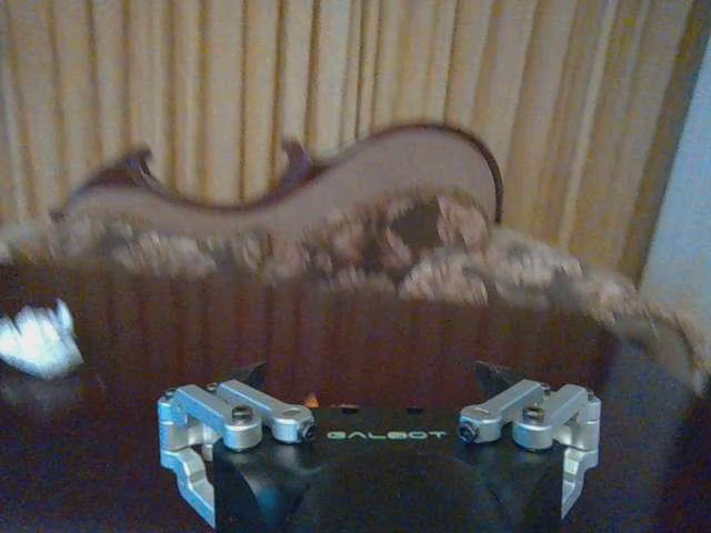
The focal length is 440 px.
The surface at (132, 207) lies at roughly 5.2 ft from the camera.
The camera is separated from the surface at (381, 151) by 5.2 ft.
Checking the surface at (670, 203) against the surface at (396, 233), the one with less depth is the surface at (396, 233).
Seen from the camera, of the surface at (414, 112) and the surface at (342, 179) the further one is the surface at (414, 112).
